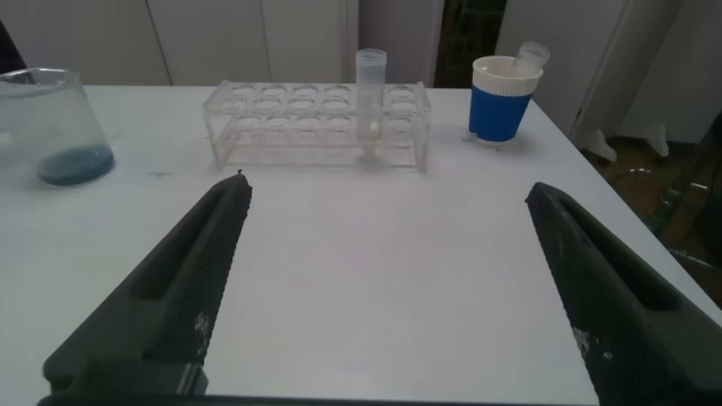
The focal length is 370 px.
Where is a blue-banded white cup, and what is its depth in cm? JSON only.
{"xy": [504, 80], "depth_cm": 39.7}
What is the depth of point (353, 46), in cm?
106.3
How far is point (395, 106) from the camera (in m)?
0.416
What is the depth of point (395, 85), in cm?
42.7
